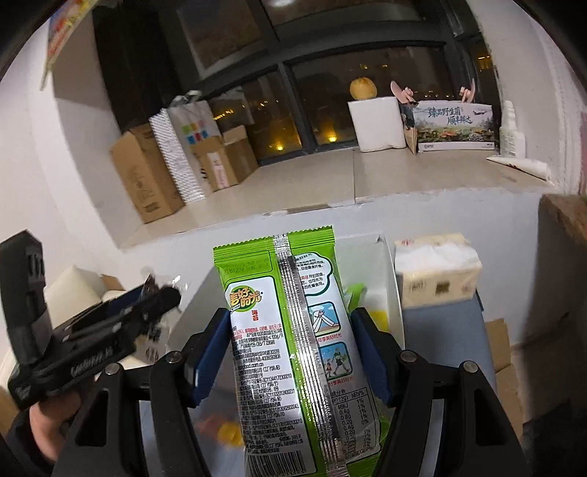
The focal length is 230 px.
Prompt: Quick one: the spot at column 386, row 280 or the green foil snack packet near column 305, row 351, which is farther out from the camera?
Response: The spot at column 386, row 280 lies farther out.

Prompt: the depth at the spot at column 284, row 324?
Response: I'd say 0.109 m.

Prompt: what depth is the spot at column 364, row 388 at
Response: That's 0.089 m.

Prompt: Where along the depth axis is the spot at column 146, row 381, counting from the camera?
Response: I'd estimate 0.062 m.

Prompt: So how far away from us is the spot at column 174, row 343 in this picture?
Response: Approximately 0.263 m.

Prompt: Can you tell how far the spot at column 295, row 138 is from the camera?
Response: Close to 0.880 m.

